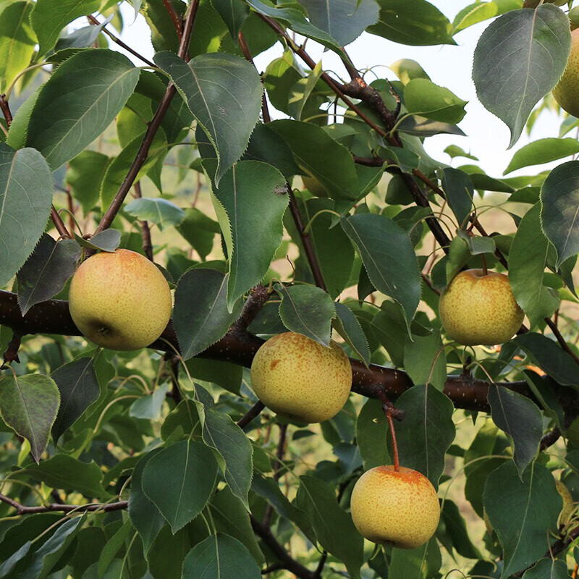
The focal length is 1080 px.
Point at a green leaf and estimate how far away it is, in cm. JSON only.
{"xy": [250, 221], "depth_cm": 67.0}
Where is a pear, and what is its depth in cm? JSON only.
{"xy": [301, 377], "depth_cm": 72.2}
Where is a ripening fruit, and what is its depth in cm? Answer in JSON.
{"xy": [119, 300], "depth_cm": 65.9}
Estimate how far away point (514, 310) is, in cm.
80.2
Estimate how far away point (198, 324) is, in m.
0.71
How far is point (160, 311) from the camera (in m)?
0.68
